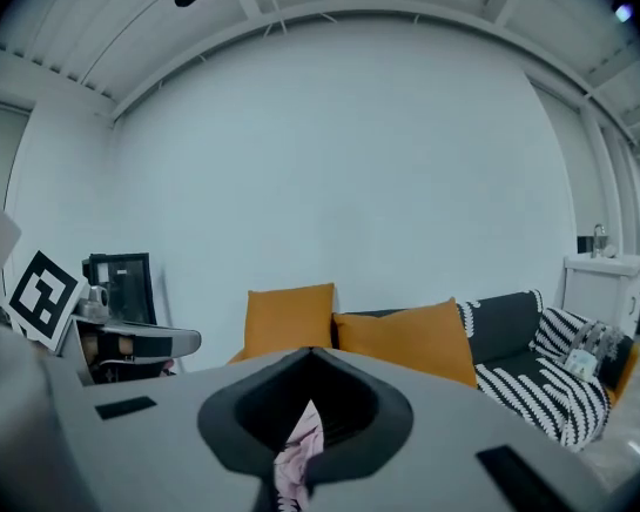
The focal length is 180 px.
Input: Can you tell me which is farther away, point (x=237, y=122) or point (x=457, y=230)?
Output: Point (x=237, y=122).
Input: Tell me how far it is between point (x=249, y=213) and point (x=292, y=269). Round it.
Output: 14 inches.
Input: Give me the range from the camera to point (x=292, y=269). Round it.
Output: 31 inches.
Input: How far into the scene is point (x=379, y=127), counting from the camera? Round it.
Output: 28 inches.
